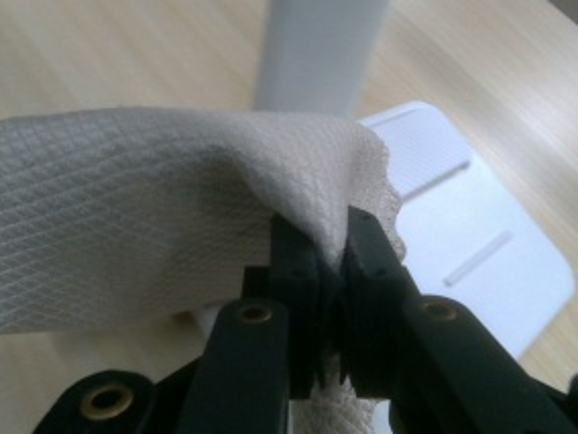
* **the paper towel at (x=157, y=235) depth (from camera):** 3.7 in.
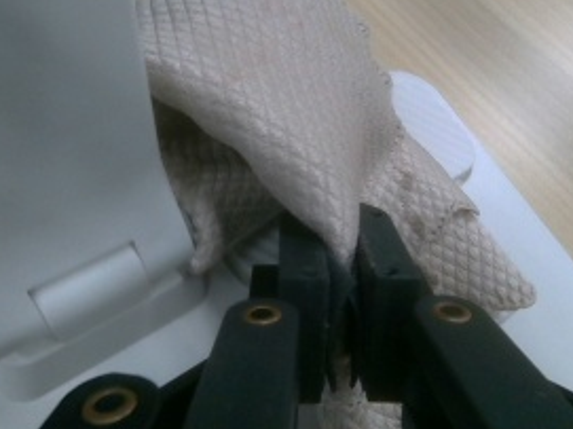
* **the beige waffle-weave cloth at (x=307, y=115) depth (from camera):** 3.3 in.
